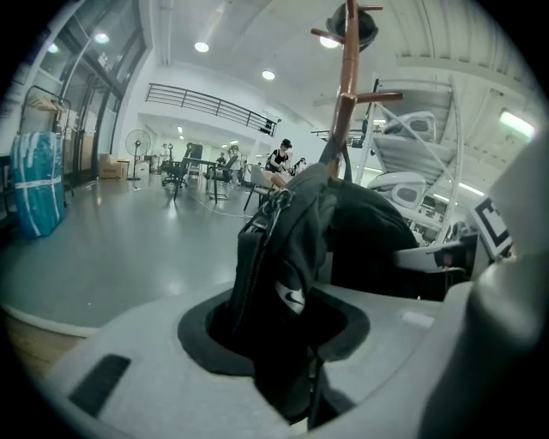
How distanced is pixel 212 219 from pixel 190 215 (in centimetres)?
33.9

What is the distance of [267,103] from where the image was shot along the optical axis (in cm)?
499.8

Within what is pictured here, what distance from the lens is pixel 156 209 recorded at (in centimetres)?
156.7

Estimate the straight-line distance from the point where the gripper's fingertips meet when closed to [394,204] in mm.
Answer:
846

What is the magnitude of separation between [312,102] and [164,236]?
7615 mm

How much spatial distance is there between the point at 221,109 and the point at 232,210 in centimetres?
500.2

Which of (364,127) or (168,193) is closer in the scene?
(364,127)

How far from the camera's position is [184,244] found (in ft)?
3.55

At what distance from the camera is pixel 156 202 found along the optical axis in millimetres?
1755

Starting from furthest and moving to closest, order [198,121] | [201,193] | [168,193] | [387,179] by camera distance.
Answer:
[198,121] → [201,193] → [168,193] → [387,179]

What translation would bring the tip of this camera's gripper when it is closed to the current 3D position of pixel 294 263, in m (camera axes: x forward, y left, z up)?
(-0.030, -0.005, 0.024)

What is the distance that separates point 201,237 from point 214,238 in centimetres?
13.8

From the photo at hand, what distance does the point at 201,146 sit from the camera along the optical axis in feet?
10.97

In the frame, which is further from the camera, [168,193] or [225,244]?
[168,193]

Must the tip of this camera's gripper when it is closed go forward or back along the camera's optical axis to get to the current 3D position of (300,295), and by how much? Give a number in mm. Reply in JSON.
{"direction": "back", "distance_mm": 33}

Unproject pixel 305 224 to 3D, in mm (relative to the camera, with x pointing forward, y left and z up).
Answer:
(91, -22, -5)

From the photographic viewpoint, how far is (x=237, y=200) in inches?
110.74

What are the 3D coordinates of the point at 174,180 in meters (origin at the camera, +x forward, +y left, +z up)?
(2.871, 2.670, 0.989)

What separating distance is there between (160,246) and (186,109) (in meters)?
5.44

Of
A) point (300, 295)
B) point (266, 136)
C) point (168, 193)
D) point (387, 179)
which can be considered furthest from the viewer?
point (266, 136)

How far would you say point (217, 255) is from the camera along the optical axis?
1.05 meters

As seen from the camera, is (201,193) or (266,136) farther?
(266,136)

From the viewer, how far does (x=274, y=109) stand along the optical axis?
534.2 centimetres

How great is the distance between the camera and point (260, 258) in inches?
3.09

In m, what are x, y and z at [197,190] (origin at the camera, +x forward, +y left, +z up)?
(2.979, 1.965, 0.684)

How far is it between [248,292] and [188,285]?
942 mm

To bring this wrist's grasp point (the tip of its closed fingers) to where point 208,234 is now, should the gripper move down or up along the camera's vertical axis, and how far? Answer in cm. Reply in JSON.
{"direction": "down", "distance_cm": 13.4}
